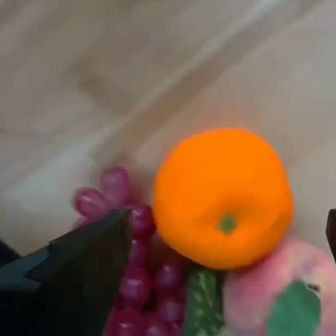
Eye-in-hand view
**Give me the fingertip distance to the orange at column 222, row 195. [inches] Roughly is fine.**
2 in

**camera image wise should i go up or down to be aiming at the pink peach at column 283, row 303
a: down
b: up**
a: down

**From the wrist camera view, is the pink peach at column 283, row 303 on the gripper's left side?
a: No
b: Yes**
a: No

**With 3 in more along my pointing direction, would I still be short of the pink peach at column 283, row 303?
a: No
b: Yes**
a: No

